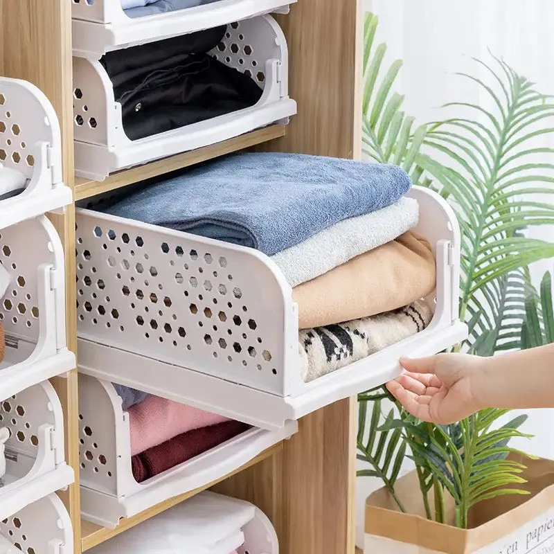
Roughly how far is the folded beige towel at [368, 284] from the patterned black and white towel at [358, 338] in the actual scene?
Approximately 0.2 ft.
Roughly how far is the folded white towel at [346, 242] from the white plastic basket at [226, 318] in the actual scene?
Approximately 0.6 ft.
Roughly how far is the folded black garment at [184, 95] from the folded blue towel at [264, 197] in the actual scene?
Approximately 0.8 ft.
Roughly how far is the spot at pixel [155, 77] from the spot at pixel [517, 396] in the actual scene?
Approximately 2.0 ft.
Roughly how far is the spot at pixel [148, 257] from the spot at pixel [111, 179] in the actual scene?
Approximately 0.4 ft.
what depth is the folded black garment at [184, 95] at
It's about 7.0 ft away.
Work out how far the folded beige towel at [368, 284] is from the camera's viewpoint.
Close to 6.5 ft.
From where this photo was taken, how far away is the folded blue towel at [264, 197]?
Close to 6.4 ft.
